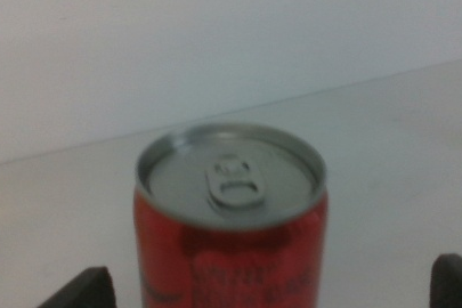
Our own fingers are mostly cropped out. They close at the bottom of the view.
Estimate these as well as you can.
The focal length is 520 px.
Seen from the wrist camera, the can seen at <232, 193> is offset from the fingertips by 1.3 centimetres to the left.
To be level with the can seen at <232, 193>, the gripper must still advance 6.0 centimetres.
